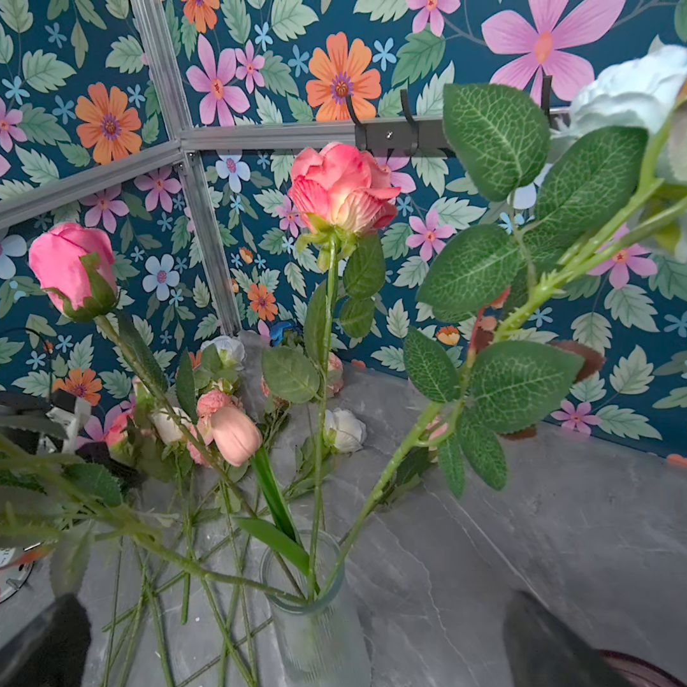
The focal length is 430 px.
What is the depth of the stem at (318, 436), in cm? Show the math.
Physical span ≈ 25.2 cm
Edge pixels: (309, 598), (330, 241)
Span in pixels = √((330 - 309)² + (598 - 241)²) = 358 px
Distance from the camera = focal length · physical span / span in pixels = 430 · 25.2 / 358 = 30.3 cm
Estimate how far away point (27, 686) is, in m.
0.08
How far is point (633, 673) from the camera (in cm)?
24.6
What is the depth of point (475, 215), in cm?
57.1
